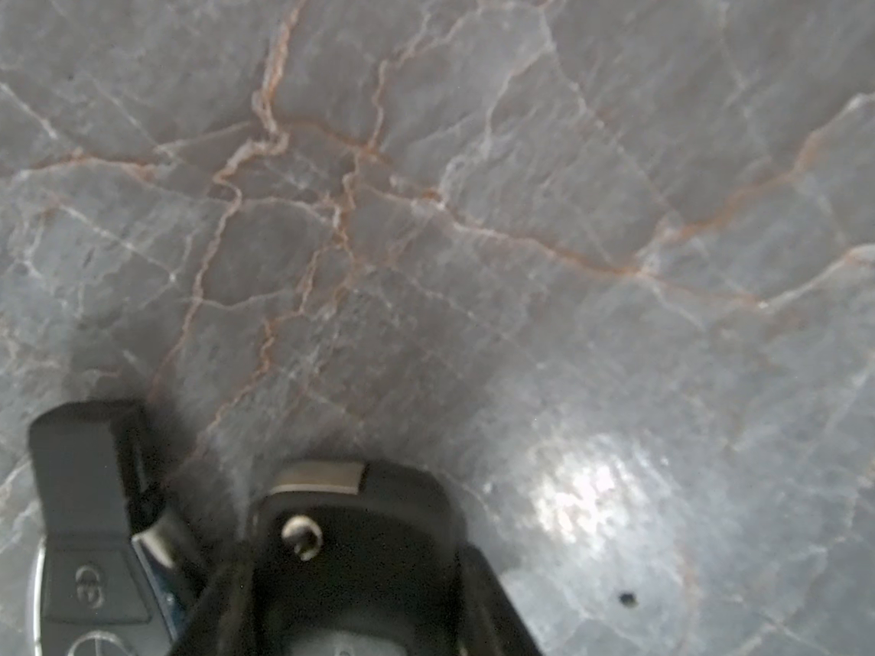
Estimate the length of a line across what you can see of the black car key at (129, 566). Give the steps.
Physical size ≈ 2.7 cm
Endpoints: (36, 569), (204, 565)
Apparent size = √((204 − 36)² + (569 − 565)²) = 168 px
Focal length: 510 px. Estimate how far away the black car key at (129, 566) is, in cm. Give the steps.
Distance from the camera = focal length × physical size ÷ apparent size = 510 × 2.7 ÷ 168 = 8.2 cm
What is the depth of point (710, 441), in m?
0.089
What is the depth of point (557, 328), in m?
0.087
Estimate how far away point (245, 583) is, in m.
0.081
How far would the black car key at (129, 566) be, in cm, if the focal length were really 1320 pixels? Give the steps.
Distance from the camera = focal length × physical size ÷ apparent size = 1320 × 2.7 ÷ 168 = 21.2 cm
